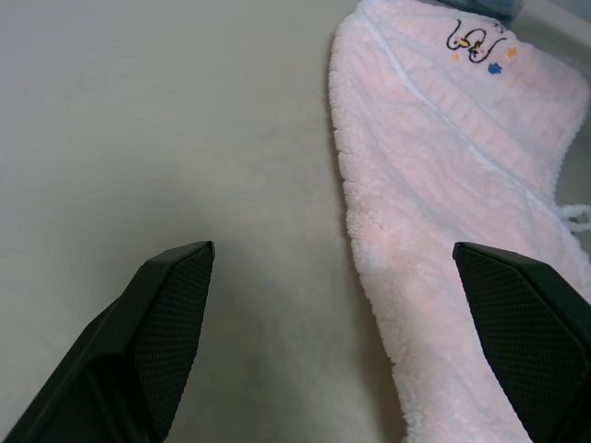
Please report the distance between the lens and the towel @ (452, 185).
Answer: Approx. 213 mm
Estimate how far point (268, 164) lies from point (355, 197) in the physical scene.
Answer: Approx. 50 mm
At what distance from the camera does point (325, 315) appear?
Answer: Approx. 155 mm
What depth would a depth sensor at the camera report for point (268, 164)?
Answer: Approx. 196 mm
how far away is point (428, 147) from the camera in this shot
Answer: Approx. 223 mm
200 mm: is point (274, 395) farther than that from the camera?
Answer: No
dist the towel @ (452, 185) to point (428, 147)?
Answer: Approx. 28 mm
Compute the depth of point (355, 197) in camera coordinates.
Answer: Approx. 189 mm
